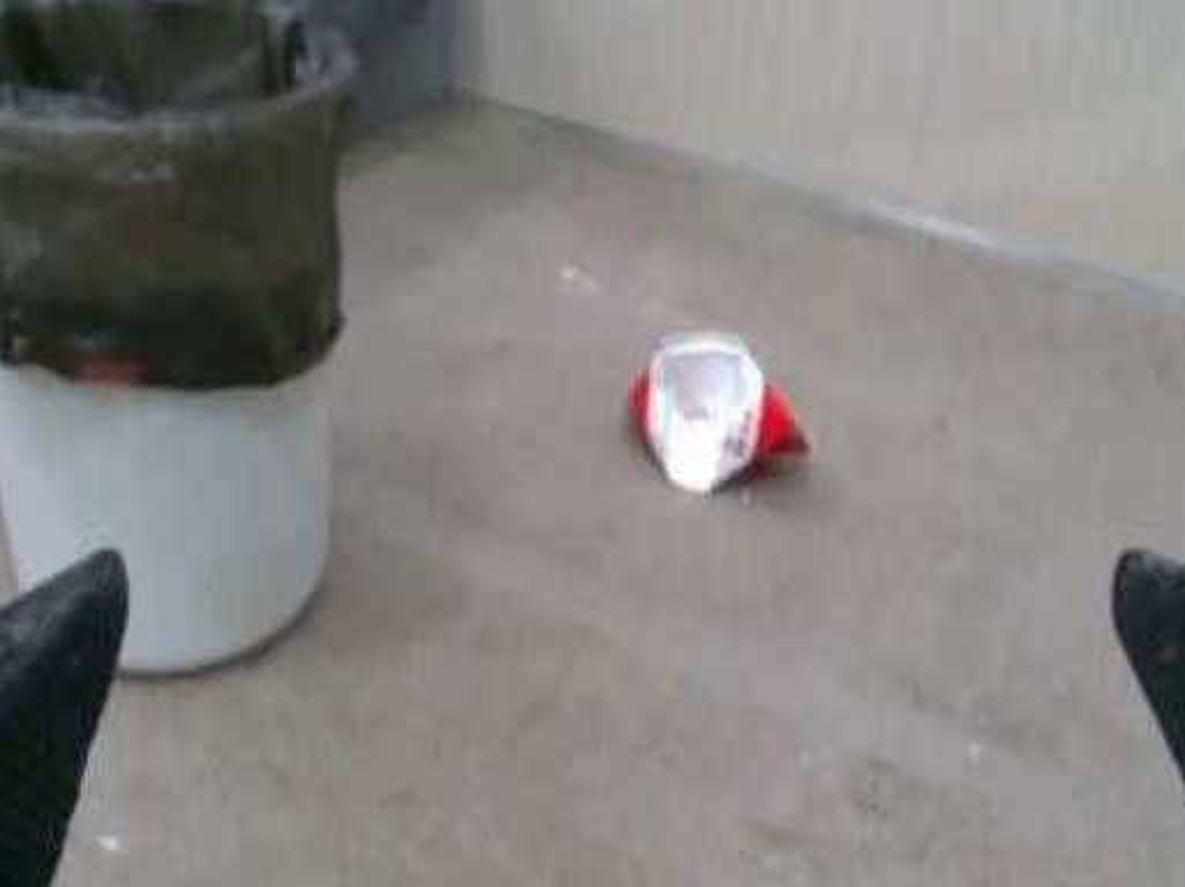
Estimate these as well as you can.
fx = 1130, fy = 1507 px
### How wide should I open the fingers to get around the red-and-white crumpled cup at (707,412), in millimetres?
Approximately 103 millimetres

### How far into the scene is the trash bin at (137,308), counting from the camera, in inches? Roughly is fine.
Approximately 21 inches

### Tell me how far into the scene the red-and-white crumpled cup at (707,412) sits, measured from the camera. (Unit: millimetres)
Approximately 865 millimetres

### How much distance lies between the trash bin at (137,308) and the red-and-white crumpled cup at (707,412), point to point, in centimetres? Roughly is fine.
Approximately 47 centimetres

